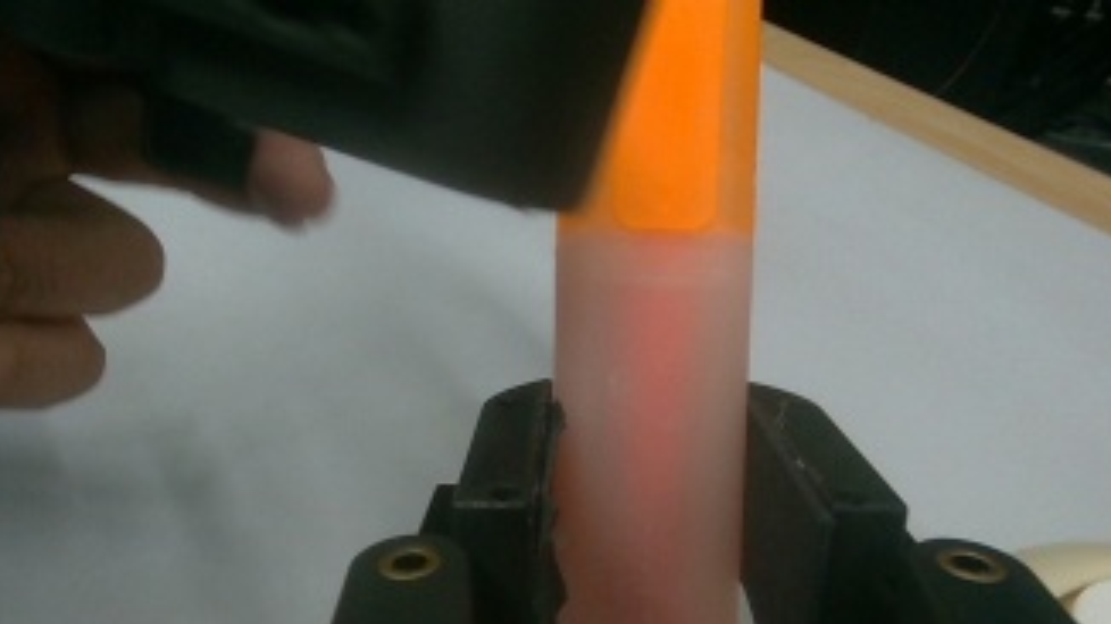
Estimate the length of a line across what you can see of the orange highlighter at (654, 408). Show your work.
Actual span: about 2.0 cm
Edges: (564, 405), (744, 412)
Apparent span = sqrt((744 - 564)^2 + (412 - 405)^2) = 180 px
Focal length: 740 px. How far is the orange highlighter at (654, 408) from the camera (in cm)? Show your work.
Distance = focal length * actual span / apparent span = 740 * 2.0 / 180 = 8.2 cm
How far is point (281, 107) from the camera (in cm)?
6.2
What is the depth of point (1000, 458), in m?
0.27
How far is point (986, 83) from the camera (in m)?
1.36
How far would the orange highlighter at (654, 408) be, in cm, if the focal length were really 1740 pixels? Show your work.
Distance = focal length * actual span / apparent span = 1740 * 2.0 / 180 = 19.3 cm
